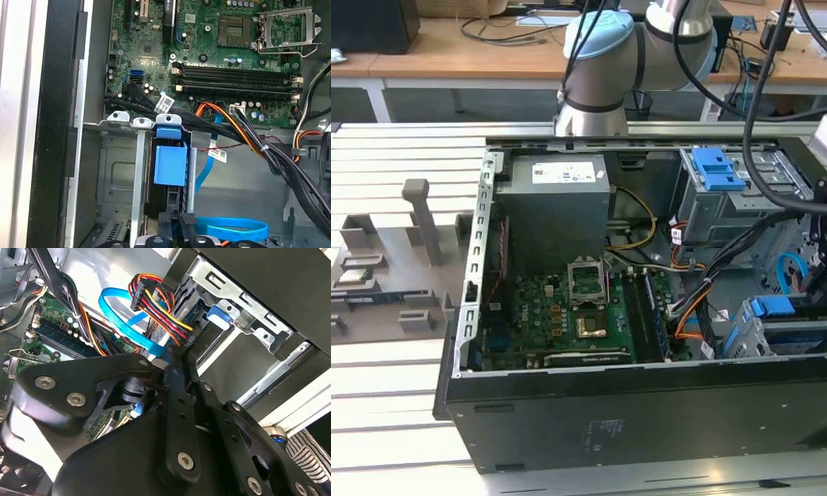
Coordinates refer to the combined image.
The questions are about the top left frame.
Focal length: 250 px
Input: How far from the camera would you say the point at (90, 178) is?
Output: ~27.3 cm
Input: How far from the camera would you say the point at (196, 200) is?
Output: ~32.1 cm
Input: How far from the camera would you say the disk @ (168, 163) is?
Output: ~16.5 cm
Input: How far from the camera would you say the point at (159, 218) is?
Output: ~15.5 cm
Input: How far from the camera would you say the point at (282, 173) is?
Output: ~24.5 cm
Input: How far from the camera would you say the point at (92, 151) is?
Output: ~27.8 cm
